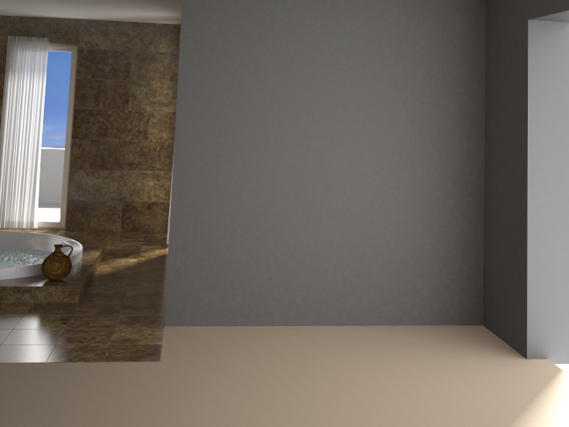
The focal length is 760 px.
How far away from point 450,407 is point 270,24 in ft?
9.08

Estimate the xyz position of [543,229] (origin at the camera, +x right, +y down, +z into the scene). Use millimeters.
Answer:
(1703, 97, 5142)

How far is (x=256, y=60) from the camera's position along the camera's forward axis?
5488 millimetres

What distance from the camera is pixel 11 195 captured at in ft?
29.8

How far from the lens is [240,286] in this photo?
571 centimetres

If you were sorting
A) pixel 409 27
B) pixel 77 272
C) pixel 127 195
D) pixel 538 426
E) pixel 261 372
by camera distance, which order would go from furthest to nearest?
pixel 127 195 → pixel 77 272 → pixel 409 27 → pixel 261 372 → pixel 538 426

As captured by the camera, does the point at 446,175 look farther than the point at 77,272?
No

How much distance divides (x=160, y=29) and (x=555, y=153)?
18.0 ft

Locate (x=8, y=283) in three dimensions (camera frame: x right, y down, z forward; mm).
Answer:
(-2121, 507, 6198)

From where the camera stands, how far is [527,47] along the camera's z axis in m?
4.97

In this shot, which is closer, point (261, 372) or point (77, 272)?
point (261, 372)

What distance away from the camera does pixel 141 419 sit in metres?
4.14

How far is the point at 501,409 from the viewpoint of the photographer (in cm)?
441

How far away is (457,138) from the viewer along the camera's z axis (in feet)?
18.9

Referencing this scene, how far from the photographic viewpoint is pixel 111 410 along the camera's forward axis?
4.24 meters

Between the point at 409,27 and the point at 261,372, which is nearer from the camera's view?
the point at 261,372

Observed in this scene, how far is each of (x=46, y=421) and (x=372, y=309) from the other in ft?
8.33

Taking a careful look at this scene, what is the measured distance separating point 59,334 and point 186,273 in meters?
0.91

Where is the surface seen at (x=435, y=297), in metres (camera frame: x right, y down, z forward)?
(1.11, 0.60, 5.91)

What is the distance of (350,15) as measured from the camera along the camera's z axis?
5.52 meters

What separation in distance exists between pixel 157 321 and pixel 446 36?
2975 mm

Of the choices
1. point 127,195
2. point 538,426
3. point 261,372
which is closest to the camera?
point 538,426

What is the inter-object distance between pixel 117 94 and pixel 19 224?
1.83 metres
